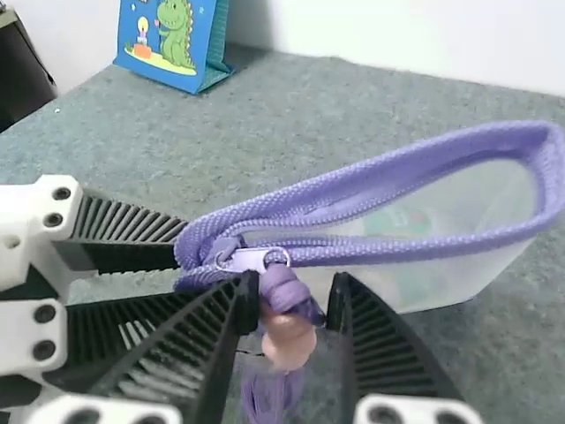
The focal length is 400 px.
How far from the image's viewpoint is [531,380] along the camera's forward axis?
0.253 meters

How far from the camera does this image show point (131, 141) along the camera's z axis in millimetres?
512

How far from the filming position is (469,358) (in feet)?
0.879

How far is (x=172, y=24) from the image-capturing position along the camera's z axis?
1.850ft

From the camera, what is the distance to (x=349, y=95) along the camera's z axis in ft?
1.667

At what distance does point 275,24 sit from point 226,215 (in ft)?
1.769

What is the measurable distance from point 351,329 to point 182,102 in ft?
1.726

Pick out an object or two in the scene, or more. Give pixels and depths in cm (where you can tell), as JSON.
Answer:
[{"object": "zipper slider", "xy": [252, 258], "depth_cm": 13.4}, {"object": "pink bead", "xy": [284, 339], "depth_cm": 12.1}, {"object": "knotted purple pull cord", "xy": [284, 290]}, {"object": "pouch wall", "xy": [415, 225]}]

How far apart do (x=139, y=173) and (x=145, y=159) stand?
0.025 m

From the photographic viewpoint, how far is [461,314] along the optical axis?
289 mm

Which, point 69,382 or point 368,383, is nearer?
point 368,383

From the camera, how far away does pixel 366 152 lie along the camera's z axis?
42.9 cm

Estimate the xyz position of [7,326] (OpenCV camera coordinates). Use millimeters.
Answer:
(-76, 31, 107)

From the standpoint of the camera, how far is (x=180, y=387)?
0.078 meters

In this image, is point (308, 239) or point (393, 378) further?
point (308, 239)

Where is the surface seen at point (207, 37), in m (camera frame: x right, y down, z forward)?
(-0.111, -0.234, 0.535)

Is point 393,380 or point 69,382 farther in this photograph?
point 69,382
